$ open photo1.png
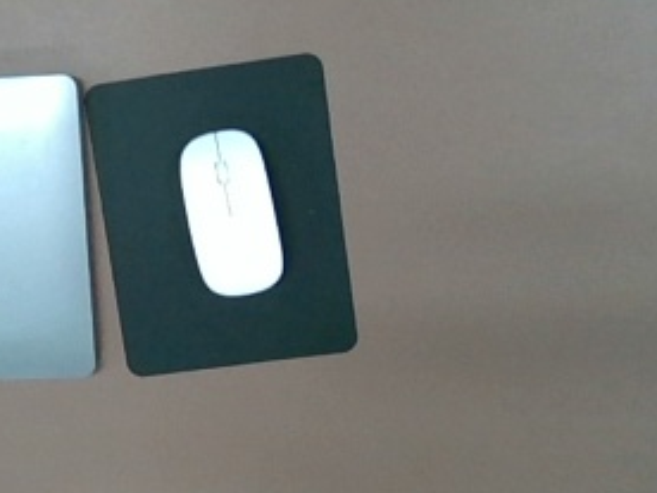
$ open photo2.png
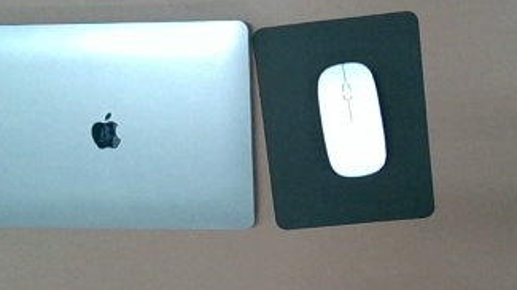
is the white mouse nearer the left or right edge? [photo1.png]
left
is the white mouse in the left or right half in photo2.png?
right
